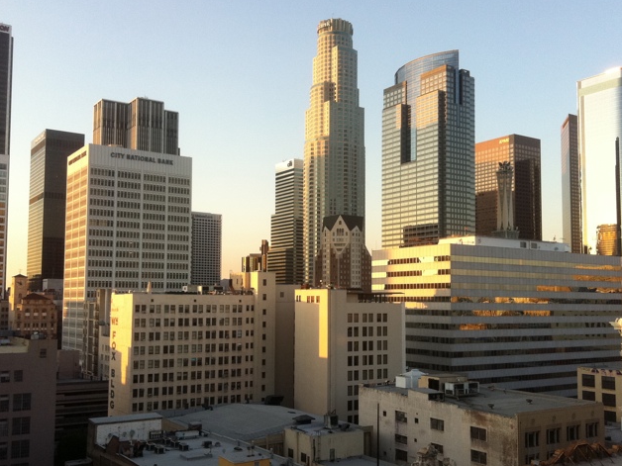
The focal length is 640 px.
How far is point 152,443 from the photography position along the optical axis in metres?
74.5

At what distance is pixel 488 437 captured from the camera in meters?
71.3

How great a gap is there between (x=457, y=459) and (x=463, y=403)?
719cm

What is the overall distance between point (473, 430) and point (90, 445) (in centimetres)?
4566

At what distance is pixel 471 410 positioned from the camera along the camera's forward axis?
242 feet

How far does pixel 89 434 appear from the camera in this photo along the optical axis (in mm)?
78662

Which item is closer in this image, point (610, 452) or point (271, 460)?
point (610, 452)

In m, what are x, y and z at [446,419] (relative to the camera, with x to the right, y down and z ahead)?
(16.44, 22.64, 77.10)

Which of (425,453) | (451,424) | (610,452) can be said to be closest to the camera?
(610,452)

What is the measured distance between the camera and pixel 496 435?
231 ft

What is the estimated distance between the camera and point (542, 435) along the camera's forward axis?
229 feet

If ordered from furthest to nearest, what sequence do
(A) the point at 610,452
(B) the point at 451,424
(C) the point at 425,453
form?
(B) the point at 451,424 → (C) the point at 425,453 → (A) the point at 610,452

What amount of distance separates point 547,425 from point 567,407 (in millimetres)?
5086

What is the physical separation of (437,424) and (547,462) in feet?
97.8

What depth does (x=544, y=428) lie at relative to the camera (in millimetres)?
70170

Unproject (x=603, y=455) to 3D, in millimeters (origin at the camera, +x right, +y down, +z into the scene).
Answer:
(24614, 18739, 53063)

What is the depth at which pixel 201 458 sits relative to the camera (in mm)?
67646

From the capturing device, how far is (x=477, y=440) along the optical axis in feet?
238

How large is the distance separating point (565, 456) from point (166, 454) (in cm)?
4135

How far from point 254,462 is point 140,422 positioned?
92.4ft

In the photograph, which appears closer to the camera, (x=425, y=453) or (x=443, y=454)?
(x=425, y=453)

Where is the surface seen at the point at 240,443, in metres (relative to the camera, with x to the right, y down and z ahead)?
(-8.17, 24.36, 73.47)

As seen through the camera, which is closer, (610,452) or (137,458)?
(610,452)
